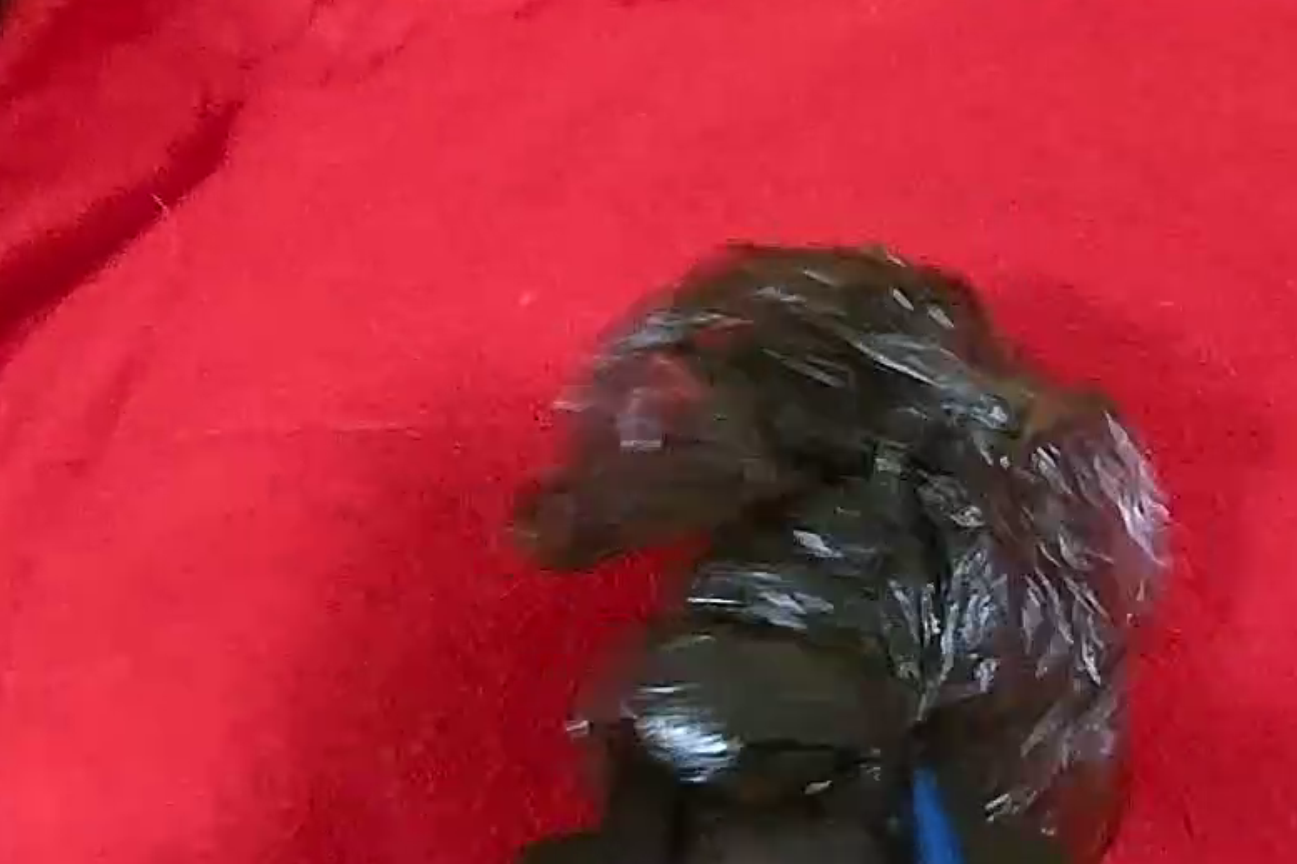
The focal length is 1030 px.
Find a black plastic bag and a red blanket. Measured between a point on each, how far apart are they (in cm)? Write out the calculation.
Black plastic bag: at (924, 577), depth ≈ 11.6 cm
Red blanket: at (62, 629), depth ≈ 20.1 cm
Offset in the image plane ≈ 19.0 cm
Depth offset = 20.1 - 11.6 = 8.5 cm
Straight-line distance = sqrt(offset in the image plane^2 + depth offset^2) = sqrt(19.0^2 + 8.5^2) = 20.8 cm
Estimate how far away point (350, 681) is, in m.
0.18
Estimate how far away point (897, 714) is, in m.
0.11
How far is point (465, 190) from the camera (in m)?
0.26
